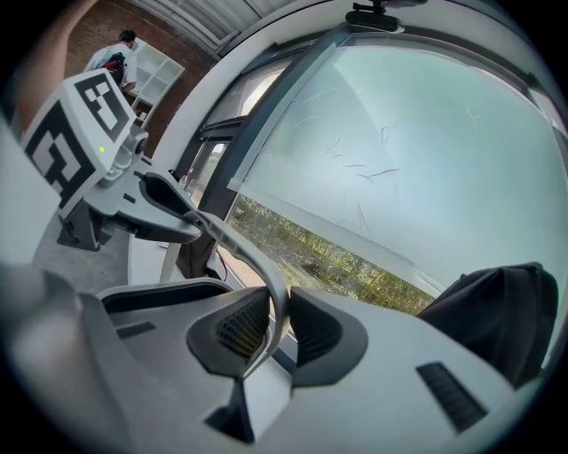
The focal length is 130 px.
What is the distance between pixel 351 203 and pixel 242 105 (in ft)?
4.92

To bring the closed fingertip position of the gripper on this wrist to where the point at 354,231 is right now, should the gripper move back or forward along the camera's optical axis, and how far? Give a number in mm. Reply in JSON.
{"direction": "forward", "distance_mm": 214}

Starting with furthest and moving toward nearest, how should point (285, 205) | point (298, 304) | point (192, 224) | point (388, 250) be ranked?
point (285, 205) → point (388, 250) → point (192, 224) → point (298, 304)

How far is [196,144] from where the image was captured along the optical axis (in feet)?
3.40

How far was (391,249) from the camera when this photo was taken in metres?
0.27

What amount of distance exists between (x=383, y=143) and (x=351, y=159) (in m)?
0.12

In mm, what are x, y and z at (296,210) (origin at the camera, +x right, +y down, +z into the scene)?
(42, -39, 418)

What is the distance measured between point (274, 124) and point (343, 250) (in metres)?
0.62

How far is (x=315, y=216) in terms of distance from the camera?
38.4cm

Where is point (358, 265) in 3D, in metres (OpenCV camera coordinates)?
(0.198, 0.112, 0.316)

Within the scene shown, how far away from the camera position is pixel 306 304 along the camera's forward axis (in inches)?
3.22

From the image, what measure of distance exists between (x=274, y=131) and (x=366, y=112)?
1.296 ft

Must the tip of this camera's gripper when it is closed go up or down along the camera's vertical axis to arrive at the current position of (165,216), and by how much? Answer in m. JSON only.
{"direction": "up", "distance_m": 0.059}

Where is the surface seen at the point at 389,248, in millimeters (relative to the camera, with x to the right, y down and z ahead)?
(253, 62, 270)

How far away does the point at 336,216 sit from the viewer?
13.80 inches

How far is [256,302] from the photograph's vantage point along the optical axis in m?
0.09

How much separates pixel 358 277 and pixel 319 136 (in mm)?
476

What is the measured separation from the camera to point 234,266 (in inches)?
20.88

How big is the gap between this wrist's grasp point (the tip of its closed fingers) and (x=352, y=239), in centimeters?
28.2

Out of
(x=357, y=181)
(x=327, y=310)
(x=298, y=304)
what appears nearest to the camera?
(x=327, y=310)

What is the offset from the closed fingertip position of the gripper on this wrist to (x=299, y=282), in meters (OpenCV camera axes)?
(0.056, 0.132, 0.289)

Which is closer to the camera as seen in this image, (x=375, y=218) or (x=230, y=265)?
(x=375, y=218)

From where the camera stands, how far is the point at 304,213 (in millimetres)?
402

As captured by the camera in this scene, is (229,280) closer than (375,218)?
No

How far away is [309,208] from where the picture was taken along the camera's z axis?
39.7 cm

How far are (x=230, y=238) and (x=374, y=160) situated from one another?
0.42m

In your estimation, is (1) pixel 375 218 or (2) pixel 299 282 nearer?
(1) pixel 375 218
